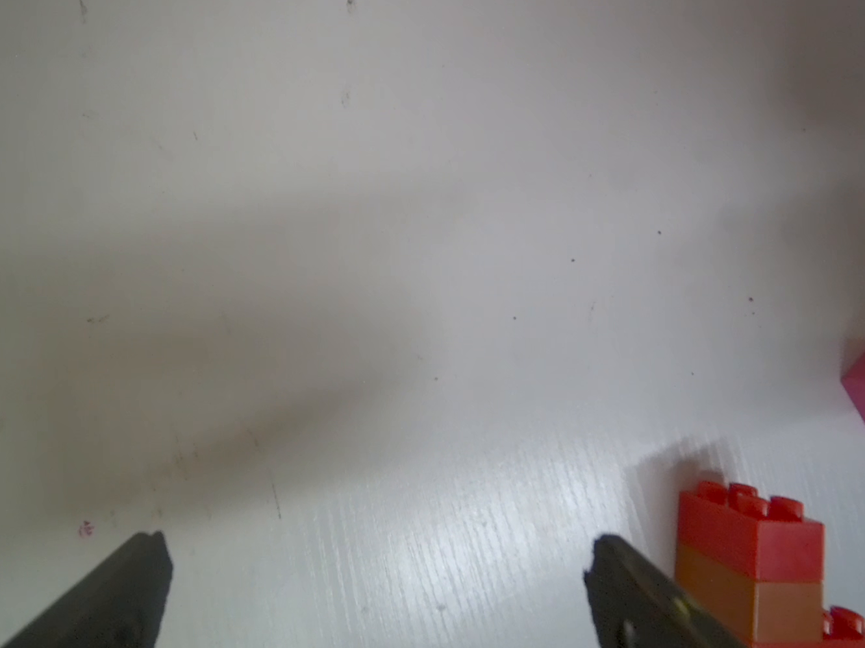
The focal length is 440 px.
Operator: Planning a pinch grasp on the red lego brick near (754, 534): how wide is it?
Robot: 26 mm.
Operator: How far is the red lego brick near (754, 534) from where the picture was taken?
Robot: 154 mm.
